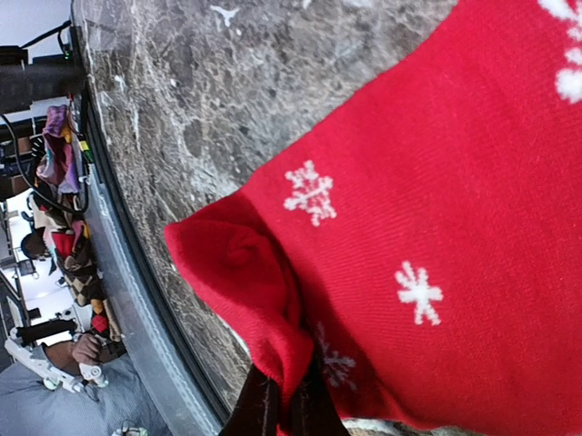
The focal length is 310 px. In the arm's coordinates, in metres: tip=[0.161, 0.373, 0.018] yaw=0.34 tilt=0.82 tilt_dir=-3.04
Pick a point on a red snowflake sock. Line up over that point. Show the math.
Red snowflake sock: at (413, 229)
Where the gripper would land: (291, 370)
Offset right in the picture ≈ 0.036 m
Offset up in the picture ≈ 0.058 m
Picture right, in the arm's axes = (cos(yaw), sin(yaw)) = (cos(0.34), sin(0.34)) = (0.943, 0.333)
Picture up, in the arm's axes = (-sin(yaw), cos(yaw)) = (-0.333, 0.943)
Move = offset right × picture right + offset up × picture up = 0.036 × (0.943, 0.333) + 0.058 × (-0.333, 0.943) = (0.015, 0.067) m
Target = tip + move = (0.161, 0.373) + (0.015, 0.067) = (0.176, 0.440) m
Length of the move = √(0.015² + 0.067²) = 0.069 m
Lined up before moving (within 0.02 m)? 0.069 ≥ 0.02, so no
